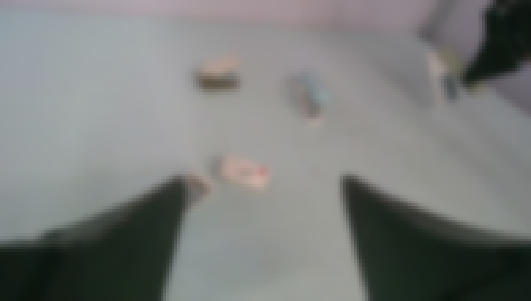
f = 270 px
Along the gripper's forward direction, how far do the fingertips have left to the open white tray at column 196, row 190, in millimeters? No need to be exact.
73 mm.
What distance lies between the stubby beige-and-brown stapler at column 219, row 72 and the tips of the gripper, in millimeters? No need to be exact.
307 mm.
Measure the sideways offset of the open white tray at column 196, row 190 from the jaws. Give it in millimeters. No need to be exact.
75 mm to the left.
